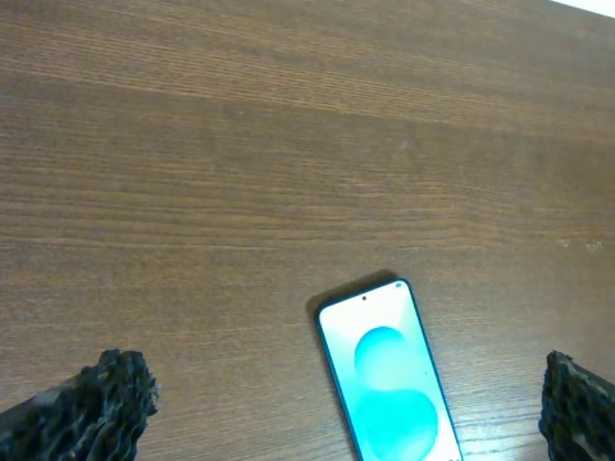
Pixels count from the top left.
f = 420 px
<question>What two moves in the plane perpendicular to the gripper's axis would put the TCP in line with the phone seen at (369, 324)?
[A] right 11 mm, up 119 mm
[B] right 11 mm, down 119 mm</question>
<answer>B</answer>
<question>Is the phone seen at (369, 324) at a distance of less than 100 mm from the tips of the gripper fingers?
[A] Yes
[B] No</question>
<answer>B</answer>
